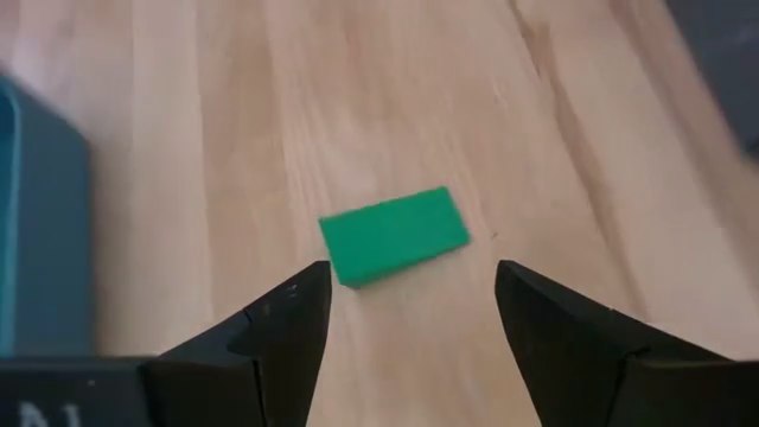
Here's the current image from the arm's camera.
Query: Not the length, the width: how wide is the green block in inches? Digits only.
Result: 1.2
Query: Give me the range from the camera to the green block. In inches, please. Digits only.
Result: 6.6
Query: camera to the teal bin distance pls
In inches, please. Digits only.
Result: 6.6
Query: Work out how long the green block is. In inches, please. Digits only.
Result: 2.4
